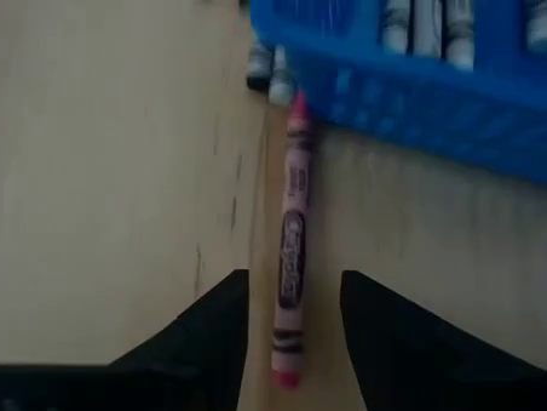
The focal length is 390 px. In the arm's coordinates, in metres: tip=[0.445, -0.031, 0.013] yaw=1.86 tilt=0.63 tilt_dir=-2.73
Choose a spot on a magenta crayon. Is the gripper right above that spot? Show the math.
Magenta crayon: pixel (289, 230)
Going straight down, the gripper lands at: (299, 291)
Offset right in the image: about -0.002 m
Offset up in the image: about 0.018 m
Image right, in the arm's axes = (cos(yaw), sin(yaw)) = (cos(1.86), sin(1.86)) = (-0.285, 0.958)
Image up, in the arm's axes = (-sin(yaw), cos(yaw)) = (-0.958, -0.285)
Move = offset right * image right + offset up * image up = -0.002 * (-0.285, 0.958) + 0.018 * (-0.958, -0.285) = (-0.017, -0.007) m
Target = tip + move = (0.445, -0.031) + (-0.017, -0.007) = (0.428, -0.038) m
Length of the move = sqrt((-0.017)^2 + (-0.007)^2) = 0.018 m
Lined up (within 0.02 m)? 0.018 < 0.02, so yes
